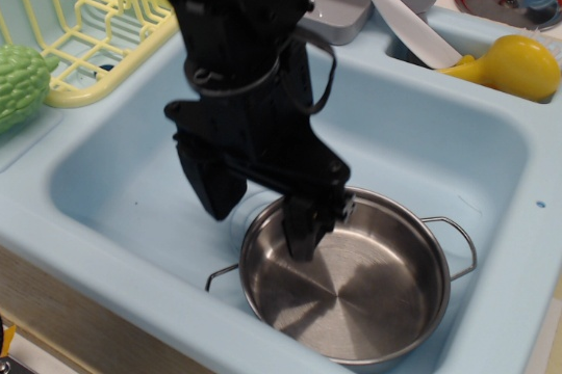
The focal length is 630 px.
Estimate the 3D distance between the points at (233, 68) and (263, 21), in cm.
2.3
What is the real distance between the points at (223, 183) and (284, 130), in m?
0.062
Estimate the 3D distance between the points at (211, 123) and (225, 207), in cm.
7.6
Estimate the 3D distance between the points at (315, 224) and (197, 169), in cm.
6.6
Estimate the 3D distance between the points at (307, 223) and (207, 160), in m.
0.063
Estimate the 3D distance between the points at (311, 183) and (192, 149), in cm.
6.7
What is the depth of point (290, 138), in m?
0.284
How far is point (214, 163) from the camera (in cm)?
31.8
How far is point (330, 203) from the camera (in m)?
0.276
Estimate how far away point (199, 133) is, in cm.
29.8
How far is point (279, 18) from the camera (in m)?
0.240
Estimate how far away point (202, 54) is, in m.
0.251
